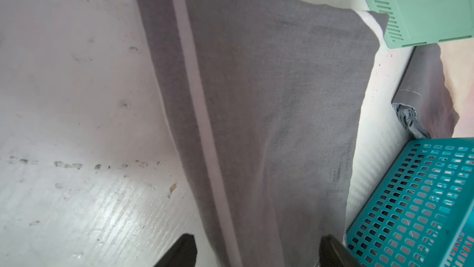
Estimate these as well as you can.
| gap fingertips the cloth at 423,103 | 12.4 inches |
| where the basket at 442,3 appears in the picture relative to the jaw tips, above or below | above |
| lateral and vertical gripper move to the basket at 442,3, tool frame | right 6.7 inches, then up 4.3 inches |
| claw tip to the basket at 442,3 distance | 9.9 inches |
